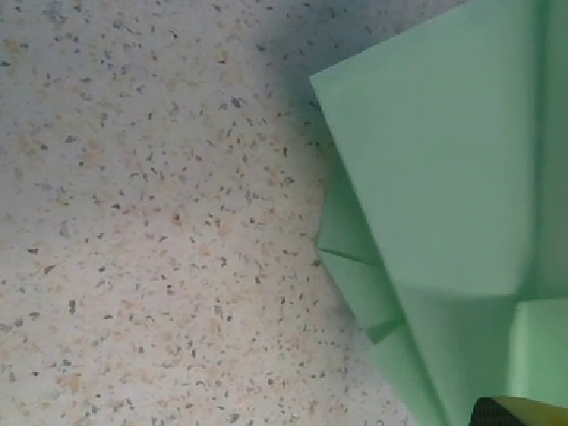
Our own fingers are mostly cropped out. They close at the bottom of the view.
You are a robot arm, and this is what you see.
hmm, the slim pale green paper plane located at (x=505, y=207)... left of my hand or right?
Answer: right
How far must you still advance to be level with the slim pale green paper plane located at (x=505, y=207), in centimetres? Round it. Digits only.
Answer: 10
